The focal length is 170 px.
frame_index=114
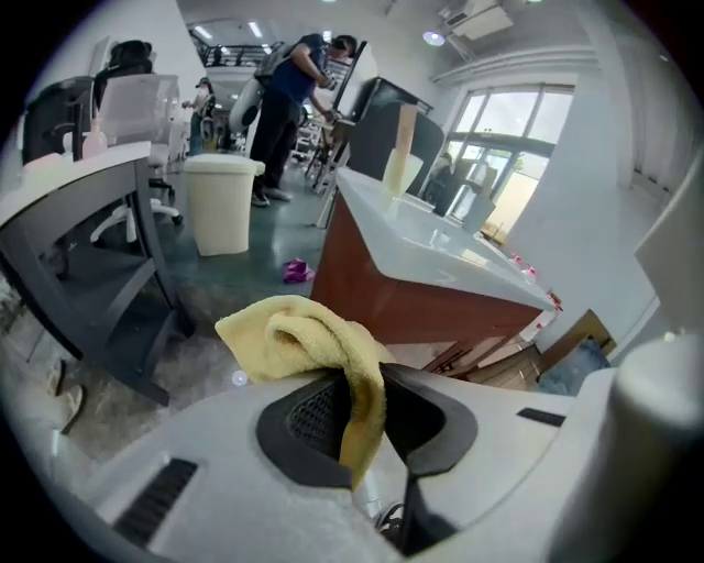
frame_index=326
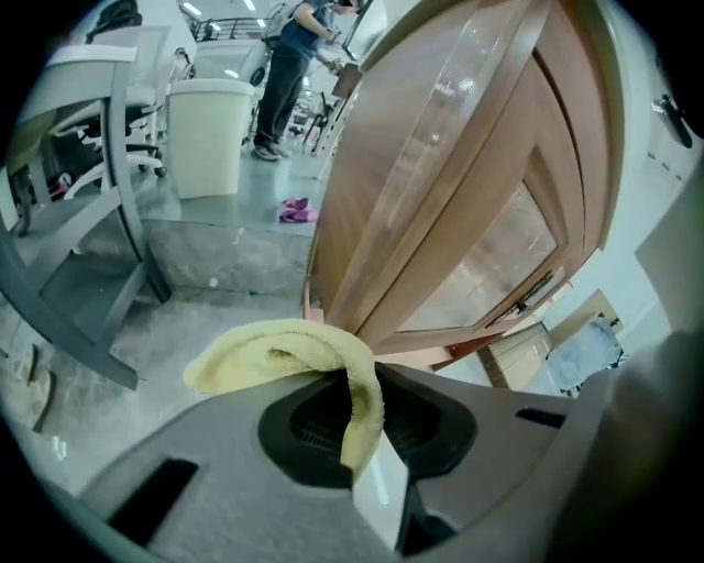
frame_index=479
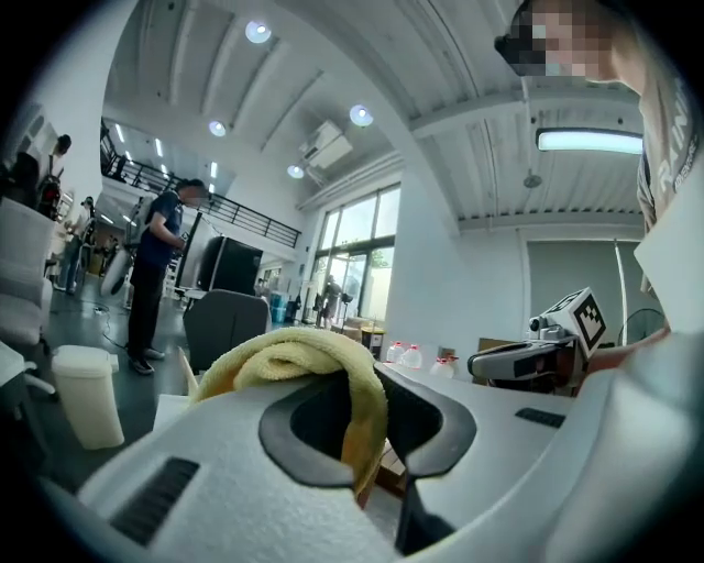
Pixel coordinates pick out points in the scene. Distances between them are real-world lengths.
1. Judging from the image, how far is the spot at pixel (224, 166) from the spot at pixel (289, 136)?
approx. 2322 mm
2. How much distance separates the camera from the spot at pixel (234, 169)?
approx. 4153 mm
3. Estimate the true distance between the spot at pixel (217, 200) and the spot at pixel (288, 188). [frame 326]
approx. 352 mm
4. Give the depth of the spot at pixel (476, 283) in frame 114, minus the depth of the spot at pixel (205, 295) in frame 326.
-370 mm
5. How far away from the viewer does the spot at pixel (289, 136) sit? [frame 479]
approx. 4019 mm
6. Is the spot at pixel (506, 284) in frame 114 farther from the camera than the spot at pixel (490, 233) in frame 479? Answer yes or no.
no
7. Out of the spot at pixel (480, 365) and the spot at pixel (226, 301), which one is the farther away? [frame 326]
the spot at pixel (480, 365)
